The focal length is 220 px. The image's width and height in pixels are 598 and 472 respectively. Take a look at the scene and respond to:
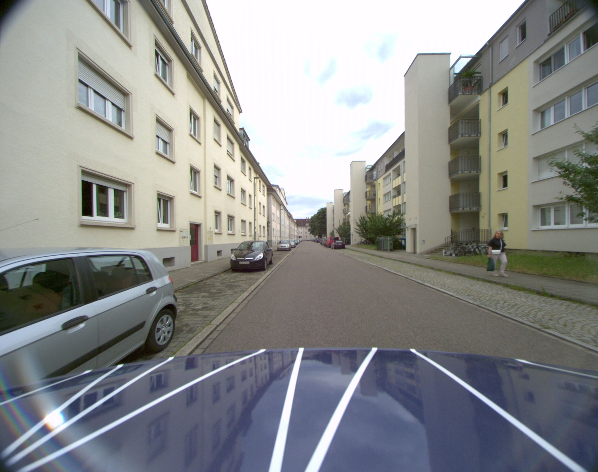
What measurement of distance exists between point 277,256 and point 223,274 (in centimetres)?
1015

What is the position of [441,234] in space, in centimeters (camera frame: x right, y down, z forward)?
(1155, -13, 1732)

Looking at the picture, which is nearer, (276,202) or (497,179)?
(497,179)

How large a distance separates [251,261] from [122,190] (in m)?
5.22

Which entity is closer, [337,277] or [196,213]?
[337,277]

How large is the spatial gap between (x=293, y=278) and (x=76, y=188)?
708 cm

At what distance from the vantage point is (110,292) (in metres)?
2.78

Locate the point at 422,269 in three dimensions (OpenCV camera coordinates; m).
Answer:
(6.36, 1.71, 10.99)

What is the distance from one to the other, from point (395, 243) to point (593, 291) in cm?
1898

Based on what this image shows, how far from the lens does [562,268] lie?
830cm

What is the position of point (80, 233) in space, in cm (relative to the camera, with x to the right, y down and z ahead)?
(-576, -6, 582)

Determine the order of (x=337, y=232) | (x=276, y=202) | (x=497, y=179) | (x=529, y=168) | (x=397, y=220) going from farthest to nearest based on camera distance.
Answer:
1. (x=337, y=232)
2. (x=276, y=202)
3. (x=397, y=220)
4. (x=497, y=179)
5. (x=529, y=168)

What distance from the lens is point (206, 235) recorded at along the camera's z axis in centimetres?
1303

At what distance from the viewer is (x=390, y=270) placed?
36.3 feet

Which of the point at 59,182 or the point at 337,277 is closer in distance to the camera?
the point at 59,182

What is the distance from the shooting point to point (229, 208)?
17.0 metres

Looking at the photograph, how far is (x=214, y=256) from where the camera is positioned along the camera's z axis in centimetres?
1382

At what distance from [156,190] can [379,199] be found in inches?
1439

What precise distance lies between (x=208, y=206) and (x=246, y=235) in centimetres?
906

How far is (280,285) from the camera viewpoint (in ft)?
25.5

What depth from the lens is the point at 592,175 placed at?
6902 mm

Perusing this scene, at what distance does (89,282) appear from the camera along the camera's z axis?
3.31 meters

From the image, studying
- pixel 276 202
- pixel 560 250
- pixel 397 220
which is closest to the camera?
pixel 560 250
